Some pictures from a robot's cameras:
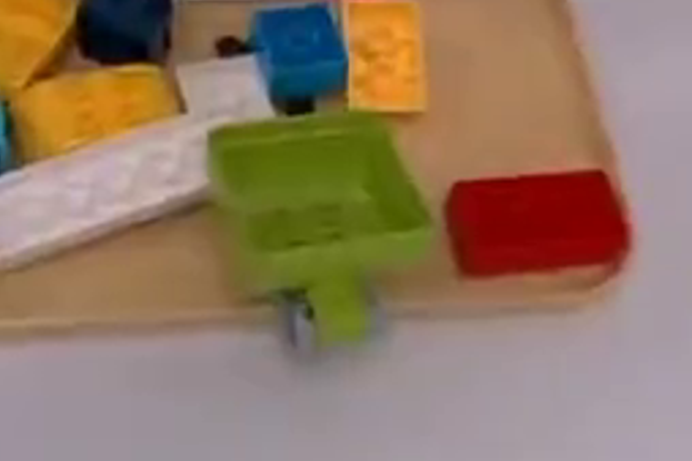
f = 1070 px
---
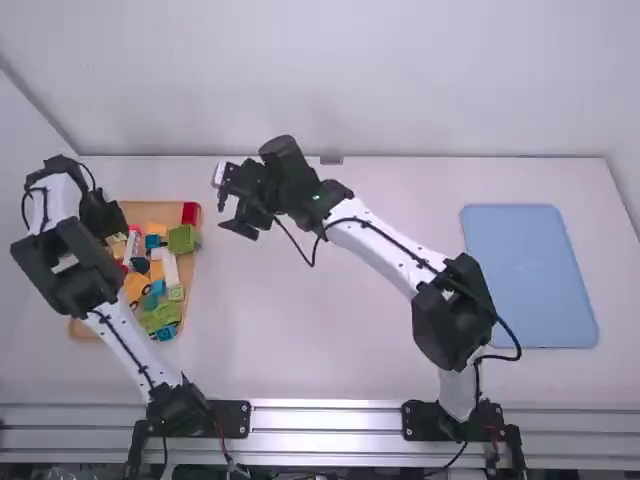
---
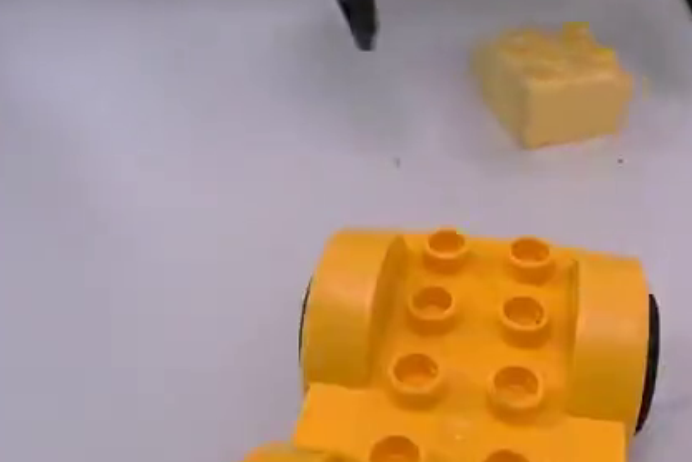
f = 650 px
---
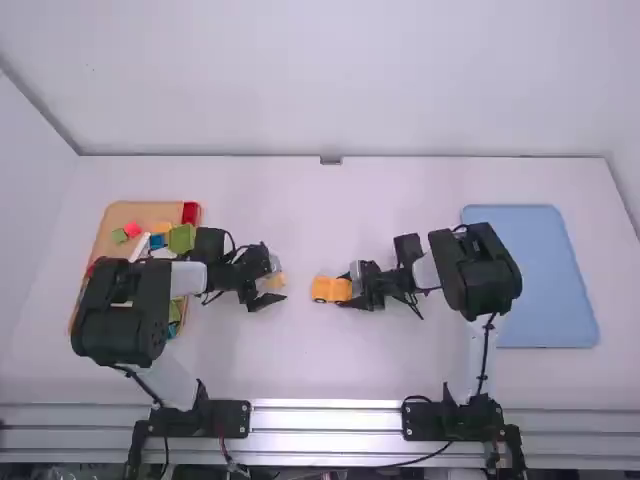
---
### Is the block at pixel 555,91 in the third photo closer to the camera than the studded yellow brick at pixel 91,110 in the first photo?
yep

